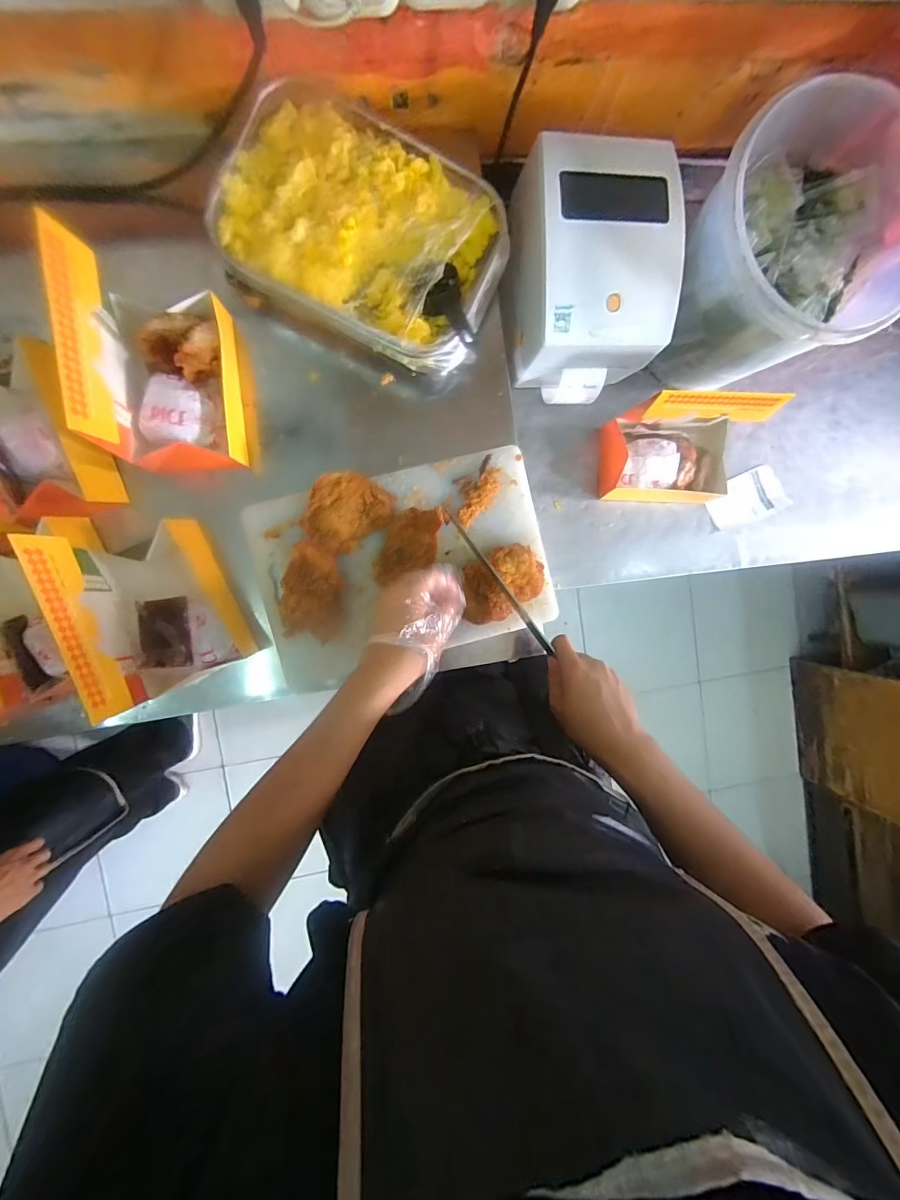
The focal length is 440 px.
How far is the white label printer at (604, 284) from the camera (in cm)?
55.0
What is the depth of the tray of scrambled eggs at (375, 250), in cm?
49.8
